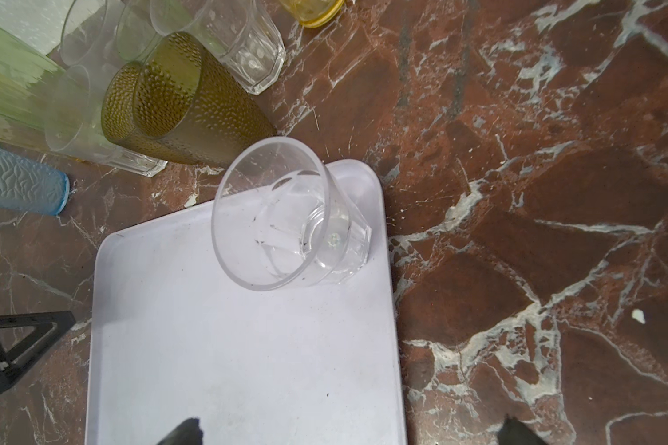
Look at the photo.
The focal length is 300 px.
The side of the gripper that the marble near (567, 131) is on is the right.
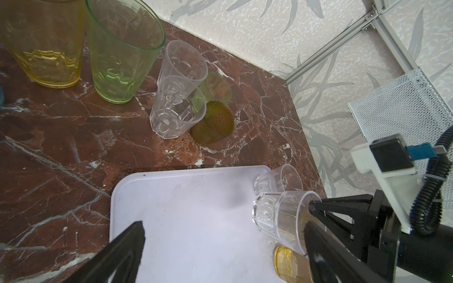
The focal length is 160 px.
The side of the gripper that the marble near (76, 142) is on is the left.
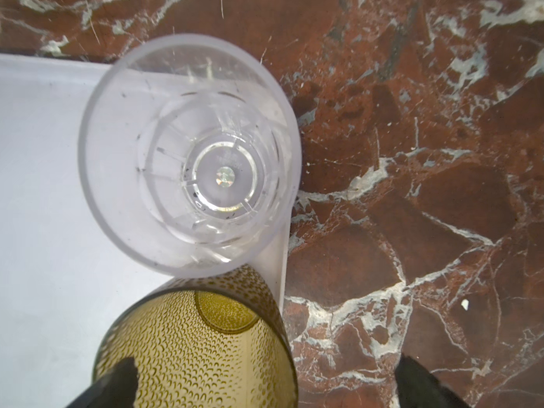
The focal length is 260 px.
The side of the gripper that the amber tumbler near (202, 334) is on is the left.
